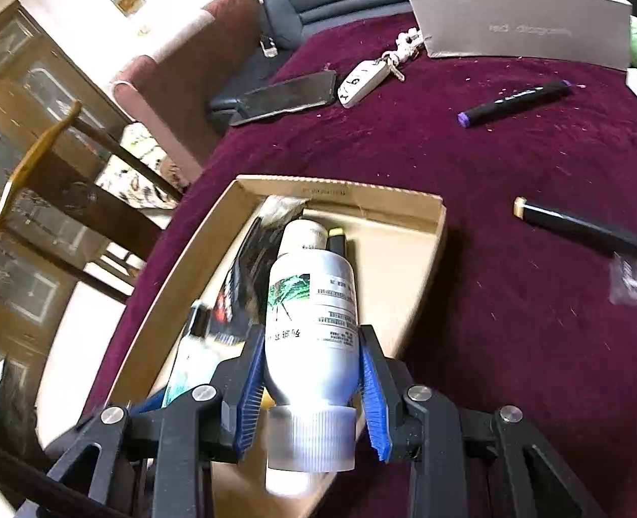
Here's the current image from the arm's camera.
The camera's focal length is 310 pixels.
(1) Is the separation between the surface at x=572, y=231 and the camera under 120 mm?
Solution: no
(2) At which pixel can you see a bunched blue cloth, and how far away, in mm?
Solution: no bunched blue cloth in this image
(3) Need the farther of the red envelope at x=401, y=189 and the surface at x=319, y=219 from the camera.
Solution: not in this picture
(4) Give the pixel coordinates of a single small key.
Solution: can't see any single small key
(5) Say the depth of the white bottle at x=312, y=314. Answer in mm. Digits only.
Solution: 105
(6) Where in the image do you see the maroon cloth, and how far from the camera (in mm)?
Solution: x=527, y=152, 208 mm
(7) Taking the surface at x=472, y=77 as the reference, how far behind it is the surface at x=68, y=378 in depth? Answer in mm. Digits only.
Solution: 1384
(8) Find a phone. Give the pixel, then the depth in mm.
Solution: x=285, y=94, 396 mm
